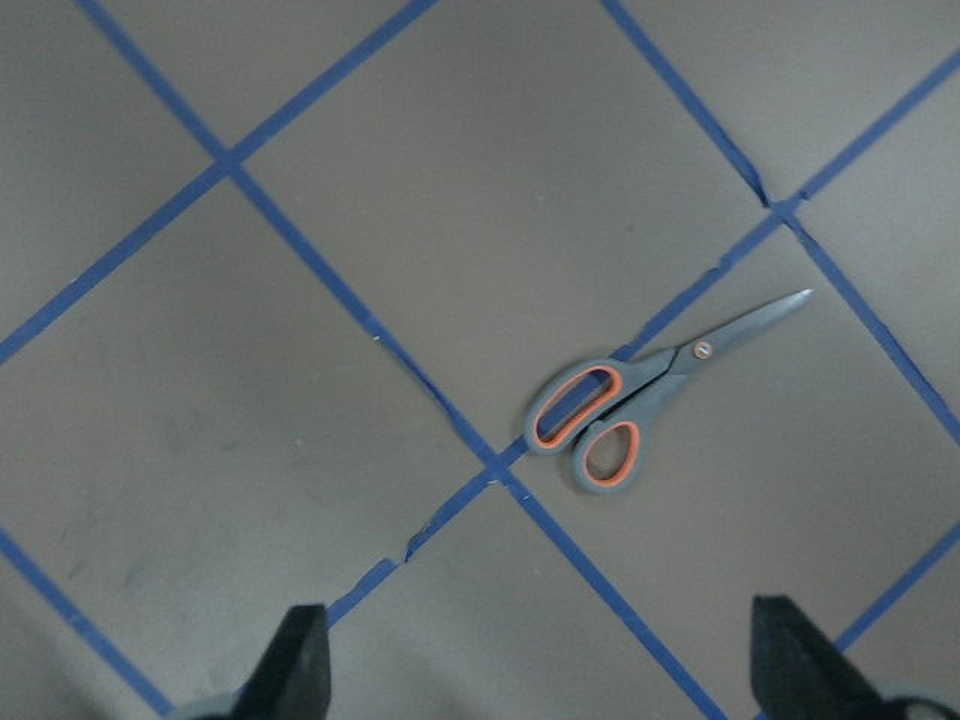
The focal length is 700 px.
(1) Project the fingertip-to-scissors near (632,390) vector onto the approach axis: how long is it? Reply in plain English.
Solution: 263 mm along the approach axis.
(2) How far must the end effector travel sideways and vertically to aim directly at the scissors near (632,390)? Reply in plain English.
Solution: Move 75 mm to the right and 14 mm up to align with the scissors near (632,390).
